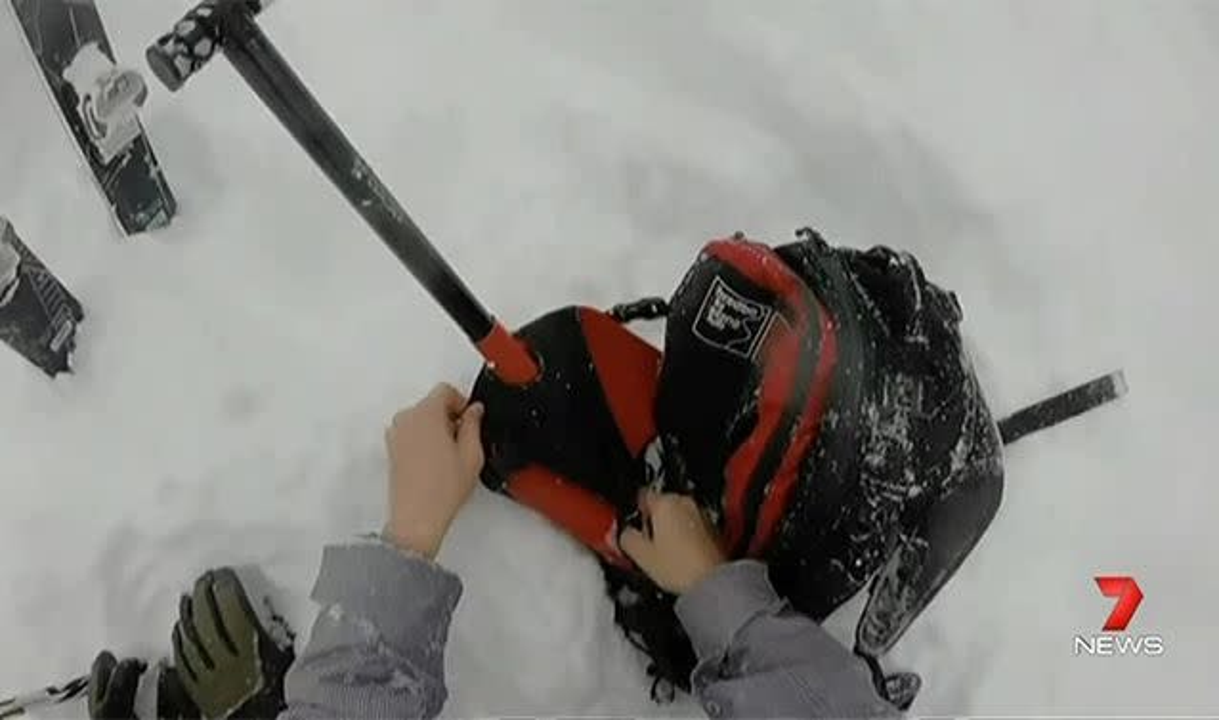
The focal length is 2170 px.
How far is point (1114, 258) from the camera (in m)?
2.423
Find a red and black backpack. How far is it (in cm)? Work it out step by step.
Position in the image: (782, 436)
Edges: (488, 470), (996, 428)
Span in the image = sqrt((996 - 488)^2 + (470 - 428)^2) = 510 px
True span ≈ 46.0 cm
Depth = focal length * true span / span in the image = 2170 * 46.0 / 510 = 195.7 cm
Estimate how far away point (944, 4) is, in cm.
250.8
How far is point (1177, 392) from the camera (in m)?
2.380
